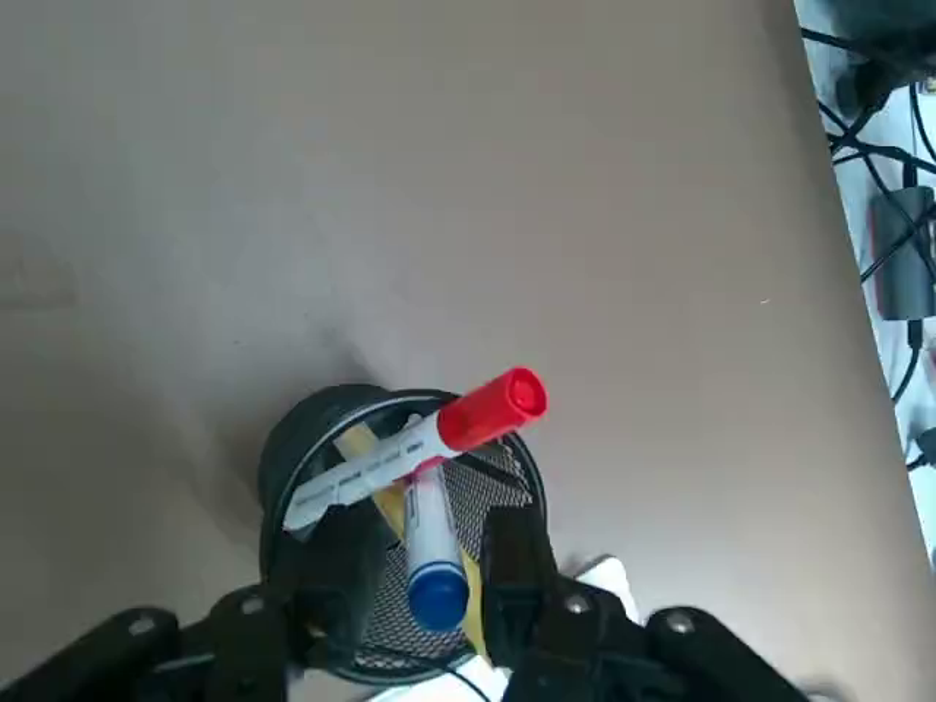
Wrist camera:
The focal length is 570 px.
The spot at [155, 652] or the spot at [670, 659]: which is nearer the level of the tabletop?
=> The spot at [155, 652] is lower.
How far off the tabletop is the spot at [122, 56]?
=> It's 0.000 metres up.
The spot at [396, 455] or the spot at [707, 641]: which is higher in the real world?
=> It's the spot at [707, 641].
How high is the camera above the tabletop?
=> The camera is at 0.258 metres.
